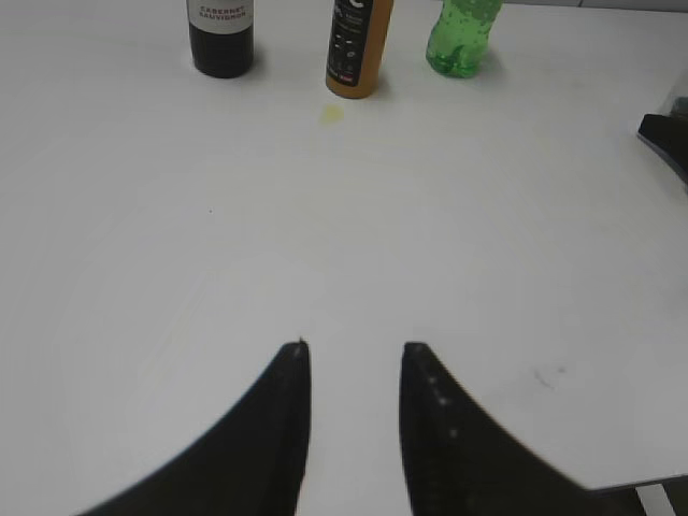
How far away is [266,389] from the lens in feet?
0.31

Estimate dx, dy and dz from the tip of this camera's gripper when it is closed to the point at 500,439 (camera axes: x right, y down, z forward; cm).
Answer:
(2.1, -0.3, -4.1)

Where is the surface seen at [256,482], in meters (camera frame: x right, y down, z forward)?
(-0.012, 0.031, 0.069)

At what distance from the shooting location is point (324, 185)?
0.45 m

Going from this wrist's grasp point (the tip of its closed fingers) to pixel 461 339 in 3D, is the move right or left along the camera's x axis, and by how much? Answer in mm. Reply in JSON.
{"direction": "right", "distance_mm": 78}

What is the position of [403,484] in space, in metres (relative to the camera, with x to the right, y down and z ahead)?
(0.032, 0.142, 0.311)

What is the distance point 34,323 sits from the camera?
34.9 centimetres

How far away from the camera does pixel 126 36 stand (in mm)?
556

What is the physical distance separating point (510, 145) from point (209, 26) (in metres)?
0.30

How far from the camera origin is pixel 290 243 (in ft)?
1.35

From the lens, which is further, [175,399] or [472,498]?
[175,399]

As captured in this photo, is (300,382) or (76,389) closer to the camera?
(300,382)

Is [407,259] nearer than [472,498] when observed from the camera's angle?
No

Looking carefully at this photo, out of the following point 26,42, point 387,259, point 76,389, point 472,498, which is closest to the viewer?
point 472,498

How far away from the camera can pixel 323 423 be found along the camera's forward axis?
0.33 m

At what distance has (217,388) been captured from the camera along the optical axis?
0.33m

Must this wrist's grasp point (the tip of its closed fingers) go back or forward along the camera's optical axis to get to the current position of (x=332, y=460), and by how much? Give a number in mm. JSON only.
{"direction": "forward", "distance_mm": 196}

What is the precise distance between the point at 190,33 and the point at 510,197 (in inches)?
13.11

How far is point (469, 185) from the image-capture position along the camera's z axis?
18.48 inches

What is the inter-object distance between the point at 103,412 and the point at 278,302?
12.7cm

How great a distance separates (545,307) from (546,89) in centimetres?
28.1

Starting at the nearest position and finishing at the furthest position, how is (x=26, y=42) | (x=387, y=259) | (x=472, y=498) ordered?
(x=472, y=498) → (x=387, y=259) → (x=26, y=42)

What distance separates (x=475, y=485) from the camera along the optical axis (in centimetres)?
6.7

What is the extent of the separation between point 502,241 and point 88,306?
0.31 meters

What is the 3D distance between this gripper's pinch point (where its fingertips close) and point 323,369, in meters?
0.24

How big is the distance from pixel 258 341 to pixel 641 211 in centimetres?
35.1

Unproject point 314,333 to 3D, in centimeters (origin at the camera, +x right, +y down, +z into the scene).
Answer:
(-2.3, 6.4, 36.5)
